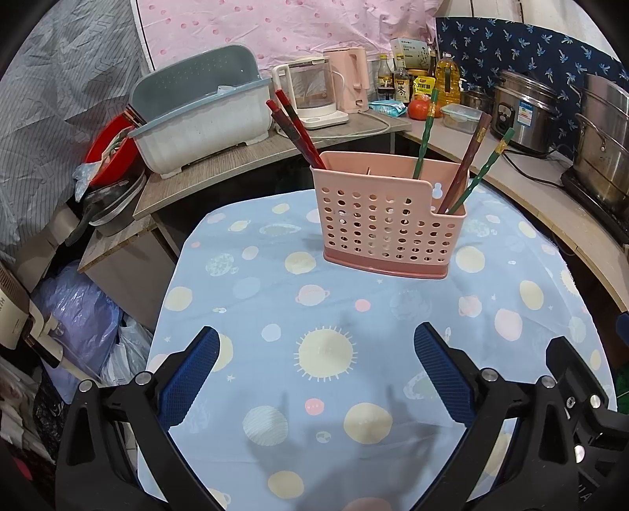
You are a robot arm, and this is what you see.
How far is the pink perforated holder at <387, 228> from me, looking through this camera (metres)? 0.279 meters.
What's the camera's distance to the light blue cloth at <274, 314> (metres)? 0.301 meters.
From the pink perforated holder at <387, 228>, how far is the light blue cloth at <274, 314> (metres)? 0.177 meters.
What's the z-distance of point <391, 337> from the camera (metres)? 0.258 meters.
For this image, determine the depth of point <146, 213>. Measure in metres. 0.472 meters.
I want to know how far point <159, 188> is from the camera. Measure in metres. 0.535 meters.
